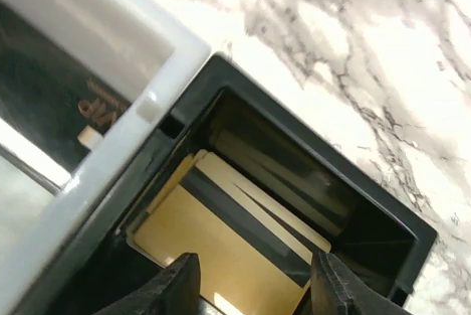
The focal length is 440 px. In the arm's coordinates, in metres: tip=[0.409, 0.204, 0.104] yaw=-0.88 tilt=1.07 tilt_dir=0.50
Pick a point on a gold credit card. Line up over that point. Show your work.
Gold credit card: pixel (218, 219)
Where the gripper would land: (213, 267)
Gap right in the picture ≈ 0.001 m
Gap up in the picture ≈ 0.024 m
Picture right, in the arm's axes = (cos(yaw), sin(yaw)) = (cos(-0.88), sin(-0.88)) = (0.637, -0.771)
Picture up, in the arm's axes = (-sin(yaw), cos(yaw)) = (0.771, 0.637)
Move = gap right · picture right + gap up · picture up = 0.001 · (0.637, -0.771) + 0.024 · (0.771, 0.637) = (0.019, 0.015) m
Target = tip + move = (0.409, 0.204) + (0.019, 0.015) = (0.428, 0.219) m
Length of the move = √(0.019² + 0.015²) = 0.024 m
Lined up before the move (within 0.02 m)? 0.024 ≥ 0.02, so no
